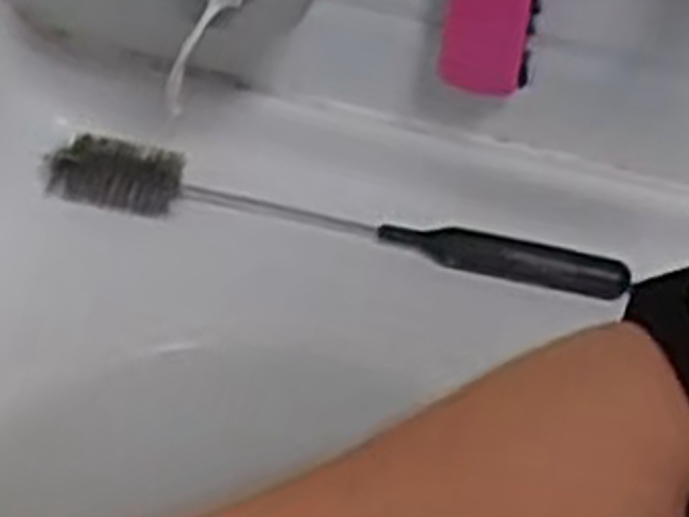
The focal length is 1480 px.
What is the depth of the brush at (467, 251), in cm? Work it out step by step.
Opposite edges: (43, 159), (628, 292)
True size across the line of sight ~ 29.8 cm
Size in the image = sqrt((628 - 43)**2 + (292 - 159)**2) = 600 px
Distance from the camera = focal length * true size / size in the image = 1480 * 29.8 / 600 = 73.5 cm
